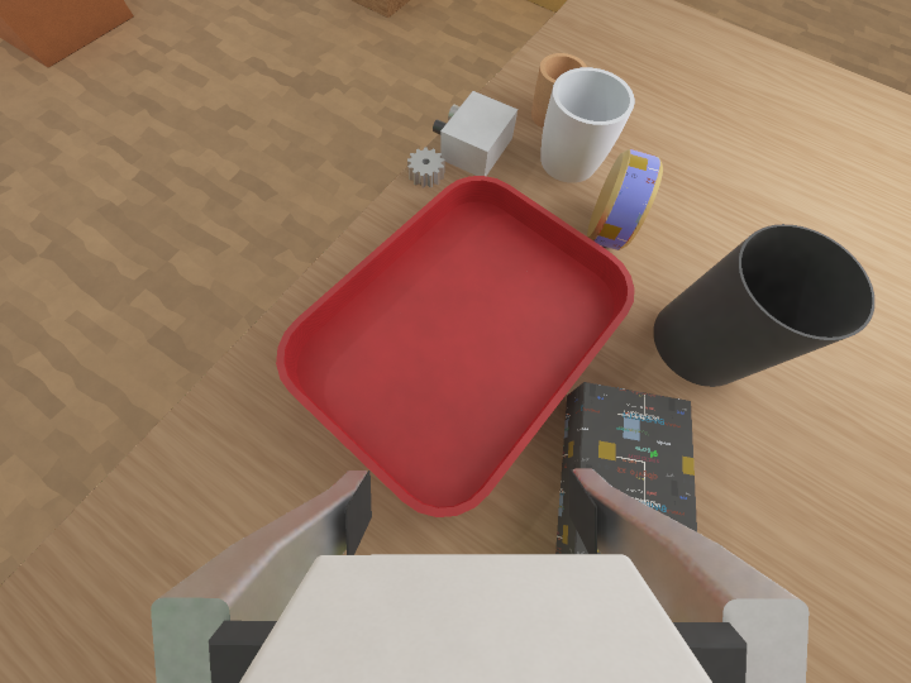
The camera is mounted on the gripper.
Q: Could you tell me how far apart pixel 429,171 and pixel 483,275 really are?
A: approximately 0.129 m
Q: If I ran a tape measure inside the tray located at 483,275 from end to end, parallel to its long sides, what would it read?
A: approximately 0.263 m
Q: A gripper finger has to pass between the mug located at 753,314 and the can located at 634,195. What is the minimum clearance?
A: approximately 0.063 m
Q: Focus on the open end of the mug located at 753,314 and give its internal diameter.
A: approximately 0.084 m
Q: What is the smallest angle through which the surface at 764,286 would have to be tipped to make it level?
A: approximately 90 degrees
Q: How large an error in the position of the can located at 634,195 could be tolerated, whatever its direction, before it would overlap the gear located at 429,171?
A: approximately 0.163 m
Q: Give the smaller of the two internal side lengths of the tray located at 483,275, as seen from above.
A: approximately 0.193 m
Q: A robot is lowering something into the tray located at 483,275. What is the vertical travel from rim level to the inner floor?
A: approximately 0.029 m
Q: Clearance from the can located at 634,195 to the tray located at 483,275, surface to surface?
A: approximately 0.005 m
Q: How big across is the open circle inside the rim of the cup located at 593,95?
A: approximately 0.069 m
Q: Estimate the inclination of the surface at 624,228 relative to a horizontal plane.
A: approximately 74 degrees
